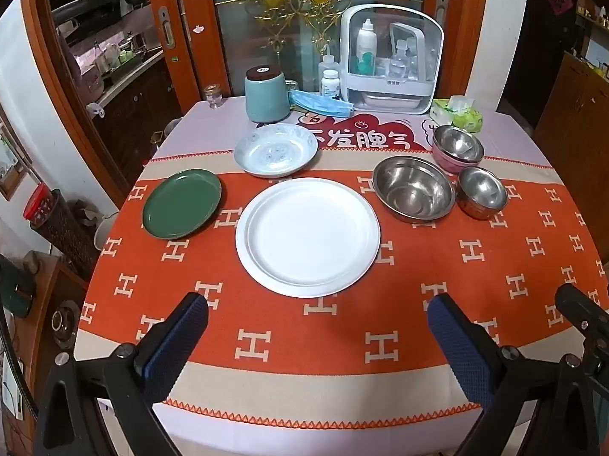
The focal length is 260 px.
Prompt: Could you tell me how far apart the smaller steel bowl at [482, 193] and the pale blue-patterned shallow dish at [274, 149] really are? Report lengths in mm. Return JSON.
Response: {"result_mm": 445}

Prompt: I need the actual distance from the dark lid at [263, 74] to the pink bowl at [457, 147], not the on-screen one. Report lengths in mm. Return JSON.
Response: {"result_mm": 484}

Prompt: Work out how far the green tissue pack is from the camera's viewpoint. Report lengths in mm. Return JSON.
Response: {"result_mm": 587}

Prompt: Is the large round white plate at [308, 237] more than 100 millimetres in width? Return JSON.
Response: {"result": true}

Prompt: How far back from the lens is the large round white plate at [308, 237]? Report lengths in mm. Return JSON.
Response: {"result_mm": 421}

